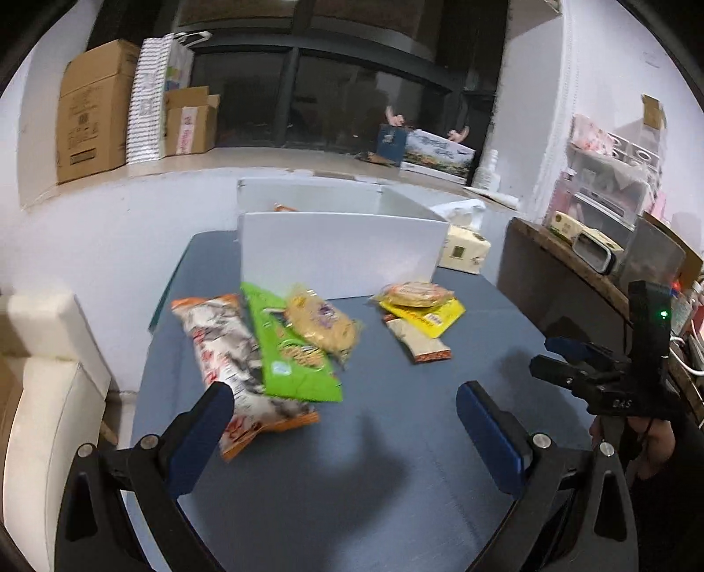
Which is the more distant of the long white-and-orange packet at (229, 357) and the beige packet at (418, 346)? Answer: beige packet
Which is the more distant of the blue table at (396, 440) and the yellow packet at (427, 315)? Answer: yellow packet
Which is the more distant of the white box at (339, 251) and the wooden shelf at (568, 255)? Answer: wooden shelf
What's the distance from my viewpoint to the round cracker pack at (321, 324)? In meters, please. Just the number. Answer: 0.269
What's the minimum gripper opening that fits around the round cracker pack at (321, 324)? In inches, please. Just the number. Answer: 3.4
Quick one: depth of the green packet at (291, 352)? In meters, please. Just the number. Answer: 0.236
